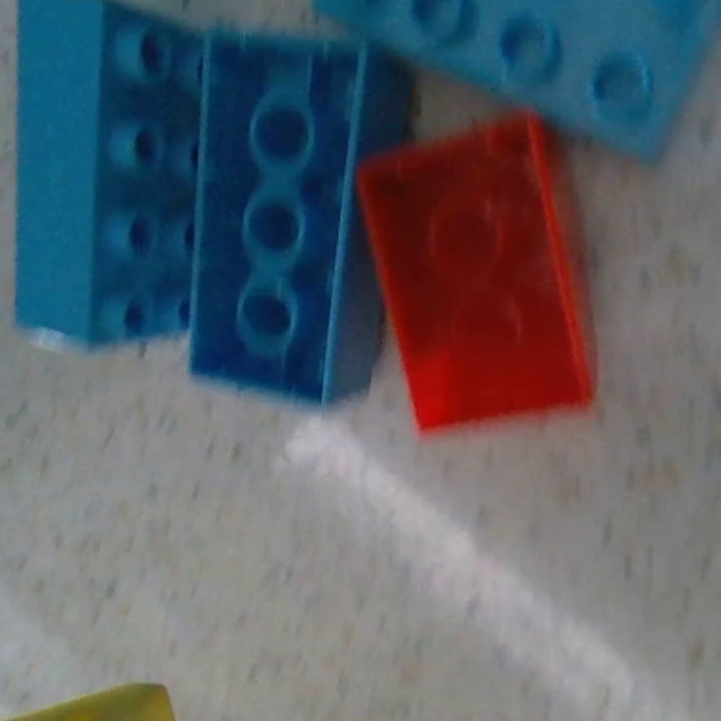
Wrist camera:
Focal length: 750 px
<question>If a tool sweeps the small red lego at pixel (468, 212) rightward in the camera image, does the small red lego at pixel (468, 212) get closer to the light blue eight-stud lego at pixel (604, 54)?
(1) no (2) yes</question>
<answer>2</answer>
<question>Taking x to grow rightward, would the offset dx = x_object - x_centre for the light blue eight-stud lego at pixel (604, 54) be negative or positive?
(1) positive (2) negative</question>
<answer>1</answer>
